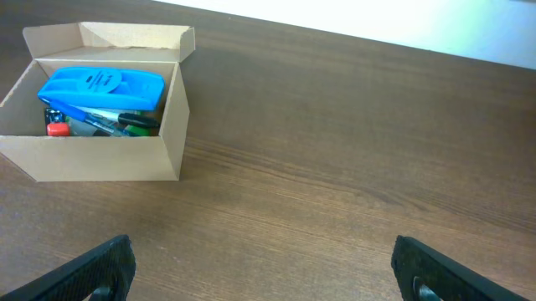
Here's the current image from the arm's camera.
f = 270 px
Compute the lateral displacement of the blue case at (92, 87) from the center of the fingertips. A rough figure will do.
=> 22 centimeters to the left, more or less.
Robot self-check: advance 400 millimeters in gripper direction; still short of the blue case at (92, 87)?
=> no
